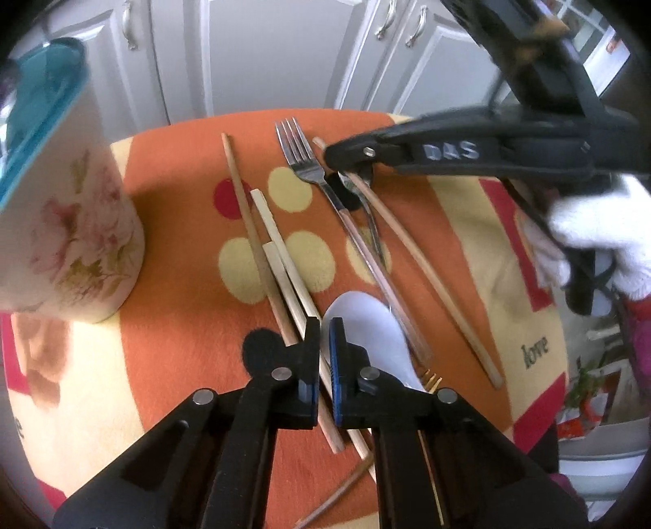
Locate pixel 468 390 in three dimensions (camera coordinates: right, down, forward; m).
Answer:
(0.106, 0.090, 0.143)

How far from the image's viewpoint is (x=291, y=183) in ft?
0.57

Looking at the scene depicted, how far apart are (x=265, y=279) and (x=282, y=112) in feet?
0.54

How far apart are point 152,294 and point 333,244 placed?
119 mm

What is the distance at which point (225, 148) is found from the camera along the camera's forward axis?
16.9 cm

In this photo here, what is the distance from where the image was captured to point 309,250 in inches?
6.17

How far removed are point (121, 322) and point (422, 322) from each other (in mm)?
194

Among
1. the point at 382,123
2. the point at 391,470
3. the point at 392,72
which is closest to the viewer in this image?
the point at 391,470

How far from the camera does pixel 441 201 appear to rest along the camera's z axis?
0.658 ft

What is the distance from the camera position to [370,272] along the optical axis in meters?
0.16

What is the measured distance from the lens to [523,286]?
0.628 ft

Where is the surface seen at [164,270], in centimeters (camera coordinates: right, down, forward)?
(-9.7, 0.3, 13.2)

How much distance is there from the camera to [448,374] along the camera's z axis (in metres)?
0.14

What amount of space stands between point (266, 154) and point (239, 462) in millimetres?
192

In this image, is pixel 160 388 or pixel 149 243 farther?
pixel 149 243

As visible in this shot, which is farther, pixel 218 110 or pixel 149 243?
pixel 218 110

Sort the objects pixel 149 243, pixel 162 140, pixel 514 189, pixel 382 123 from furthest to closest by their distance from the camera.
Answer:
pixel 382 123 > pixel 162 140 > pixel 149 243 > pixel 514 189

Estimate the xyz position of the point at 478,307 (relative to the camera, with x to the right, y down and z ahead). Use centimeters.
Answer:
(12.4, 3.3, 16.9)

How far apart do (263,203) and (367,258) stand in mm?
77

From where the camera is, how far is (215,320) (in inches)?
5.11

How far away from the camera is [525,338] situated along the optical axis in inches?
6.70

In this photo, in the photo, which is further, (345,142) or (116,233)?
(345,142)

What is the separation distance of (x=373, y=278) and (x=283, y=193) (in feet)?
0.28
